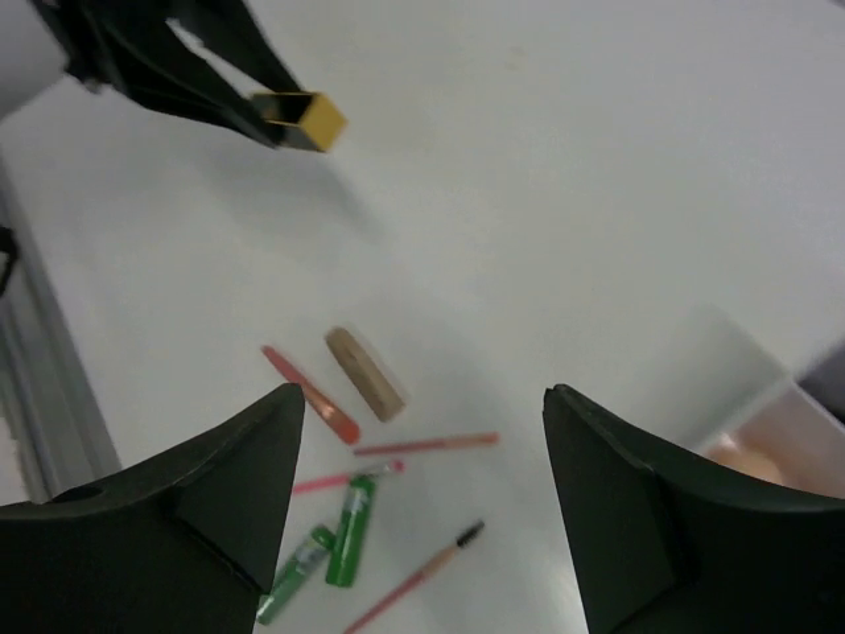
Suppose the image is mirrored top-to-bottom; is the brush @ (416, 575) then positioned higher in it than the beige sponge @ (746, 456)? Yes
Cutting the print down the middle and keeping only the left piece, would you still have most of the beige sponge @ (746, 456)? No
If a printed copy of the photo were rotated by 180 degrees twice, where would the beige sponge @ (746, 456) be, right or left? Right
